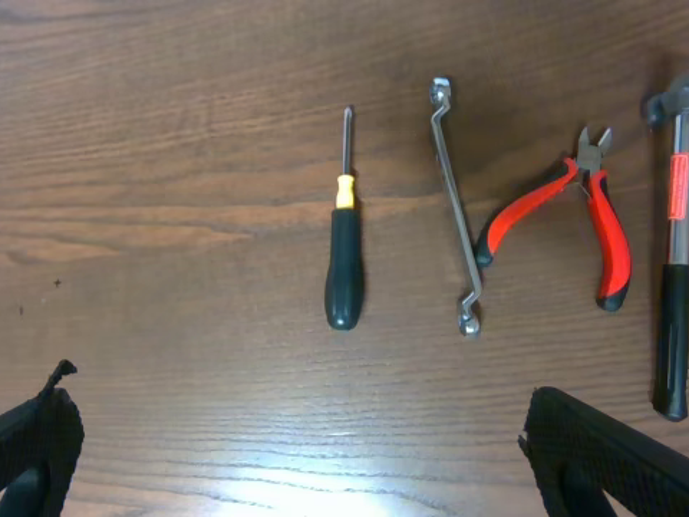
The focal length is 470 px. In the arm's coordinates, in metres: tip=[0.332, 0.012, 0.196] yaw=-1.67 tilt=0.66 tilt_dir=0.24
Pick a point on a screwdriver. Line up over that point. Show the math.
Screwdriver: at (346, 266)
Spot straight below the gripper: (380, 371)
Error right in the image ~ -0.017 m
Error up in the image ~ 0.065 m
Image right, in the arm's axes = (cos(yaw), sin(yaw)) = (cos(-1.67), sin(-1.67)) = (-0.099, -0.995)
Image up, in the arm's axes = (-sin(yaw), cos(yaw)) = (0.995, -0.099)
Move = error right * image right + error up * image up = -0.017 * (-0.099, -0.995) + 0.065 * (0.995, -0.099) = (0.066, 0.010) m
New position = tip + move = (0.332, 0.012) + (0.066, 0.010) = (0.398, 0.022) m
Distance to move = sqrt(0.066**2 + 0.010**2) = 0.067 m
Lined up before the move (within 0.02 m)? 0.067 >= 0.02, so no
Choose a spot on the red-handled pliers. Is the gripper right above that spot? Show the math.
Red-handled pliers: at (582, 165)
Spot straight below the gripper: (380, 371)
Error right in the image ~ 0.121 m
Error up in the image ~ 0.121 m
Image right, in the arm's axes = (cos(yaw), sin(yaw)) = (cos(-1.67), sin(-1.67)) = (-0.099, -0.995)
Image up, in the arm's axes = (-sin(yaw), cos(yaw)) = (0.995, -0.099)
Move = error right * image right + error up * image up = 0.121 * (-0.099, -0.995) + 0.121 * (0.995, -0.099) = (0.108, -0.132) m
New position = tip + move = (0.332, 0.012) + (0.108, -0.132) = (0.440, -0.120) m
Distance to move = sqrt(0.108**2 + (-0.132)**2) = 0.171 m
Lined up (within 0.02 m)? 0.171 >= 0.02, so no
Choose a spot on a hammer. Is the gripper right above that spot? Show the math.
Hammer: at (683, 101)
Spot straight below the gripper: (380, 371)
Error right in the image ~ 0.163 m
Error up in the image ~ 0.143 m
Image right, in the arm's axes = (cos(yaw), sin(yaw)) = (cos(-1.67), sin(-1.67)) = (-0.099, -0.995)
Image up, in the arm's axes = (-sin(yaw), cos(yaw)) = (0.995, -0.099)
Move = error right * image right + error up * image up = 0.163 * (-0.099, -0.995) + 0.143 * (0.995, -0.099) = (0.126, -0.176) m
New position = tip + move = (0.332, 0.012) + (0.126, -0.176) = (0.458, -0.164) m
Distance to move = sqrt(0.126**2 + (-0.176)**2) = 0.216 m
Lined up (within 0.02 m)? 0.216 >= 0.02, so no
